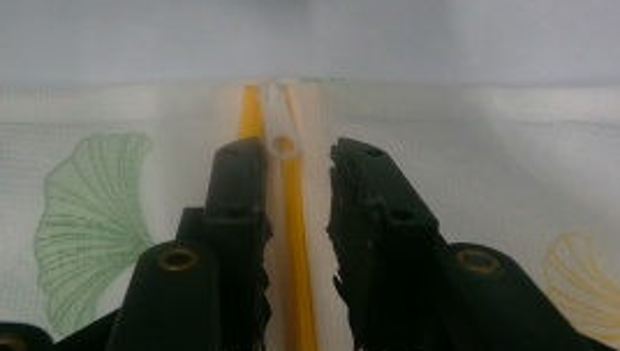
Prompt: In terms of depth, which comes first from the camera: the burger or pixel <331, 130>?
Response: I can't see the burger here.

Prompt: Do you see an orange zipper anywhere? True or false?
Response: true

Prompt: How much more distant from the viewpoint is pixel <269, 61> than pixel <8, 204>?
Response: 28 mm

